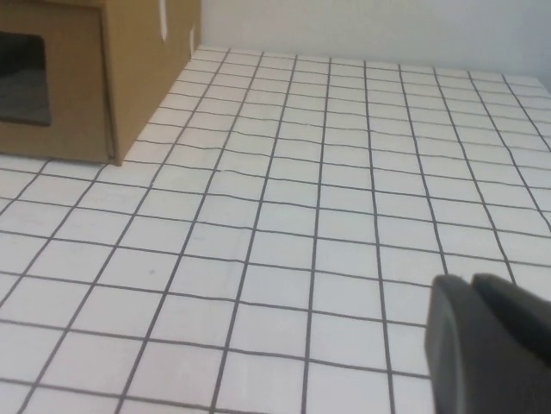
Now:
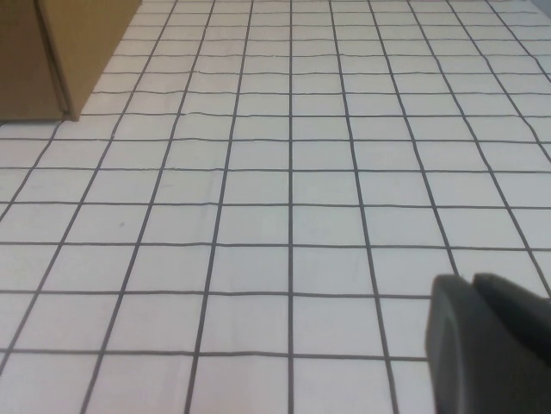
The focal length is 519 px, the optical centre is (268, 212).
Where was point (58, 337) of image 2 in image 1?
[82, 376]
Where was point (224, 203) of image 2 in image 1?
[250, 261]
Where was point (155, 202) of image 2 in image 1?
[185, 253]
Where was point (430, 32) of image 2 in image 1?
[459, 118]
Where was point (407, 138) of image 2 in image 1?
[430, 219]
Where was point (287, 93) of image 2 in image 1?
[318, 162]
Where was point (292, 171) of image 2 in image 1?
[317, 238]
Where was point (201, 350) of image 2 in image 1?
[217, 406]
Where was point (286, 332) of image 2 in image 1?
[299, 399]
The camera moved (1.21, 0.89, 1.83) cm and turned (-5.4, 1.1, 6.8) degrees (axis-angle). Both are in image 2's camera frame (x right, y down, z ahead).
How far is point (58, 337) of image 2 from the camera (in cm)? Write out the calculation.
In image 1: (82, 376)
Lens distortion: small
Corrected for the turn = (82, 376) rotated by (5.4, -1.1, -6.8) degrees = (93, 345)
Shift in x = 93 - 58 = 35 px
Pixels from centre = 93 - 268 = -175 px
Depth = (focal length * move right - pixels from centre * move ahead) / shift = (519 * 1.21 - (-175) * 1.83) / 35 = (627.99 - (-320.25)) / 35 = 948.24 / 35 = 27.1 cm
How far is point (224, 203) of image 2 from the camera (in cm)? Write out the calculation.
In image 1: (250, 261)
Lens distortion: small
Corrected for the turn = (250, 261) rotated by (5.4, -1.1, -6.8) degrees = (243, 214)
Shift in x = 243 - 224 = 19 px
Pixels from centre = 243 - 268 = -25 px
Depth = (focal length * move right - pixels from centre * move ahead) / shift = (519 * 1.21 - (-25) * 1.83) / 19 = (627.99 - (-45.75)) / 19 = 673.74 / 19 = 35.5 cm
